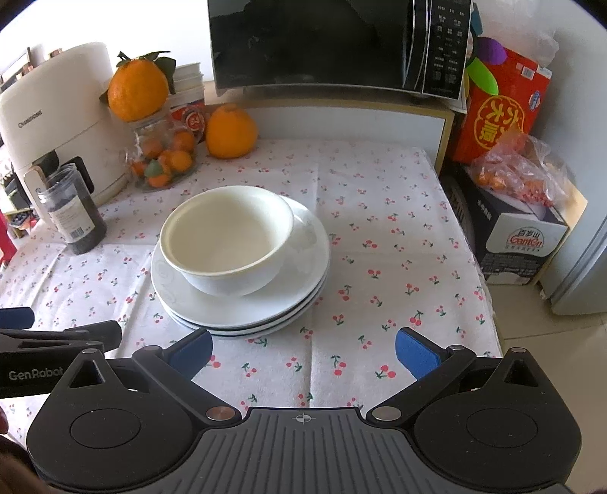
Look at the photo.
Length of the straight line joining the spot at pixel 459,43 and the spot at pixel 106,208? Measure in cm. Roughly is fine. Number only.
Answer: 68
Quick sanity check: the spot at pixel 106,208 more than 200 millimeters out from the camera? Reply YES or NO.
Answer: YES
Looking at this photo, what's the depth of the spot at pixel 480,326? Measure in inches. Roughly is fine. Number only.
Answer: 10
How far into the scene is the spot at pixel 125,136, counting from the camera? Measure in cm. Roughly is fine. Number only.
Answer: 37
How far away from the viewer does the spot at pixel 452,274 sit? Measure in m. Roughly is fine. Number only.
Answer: 0.30
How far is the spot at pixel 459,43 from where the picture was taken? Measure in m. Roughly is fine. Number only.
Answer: 0.33
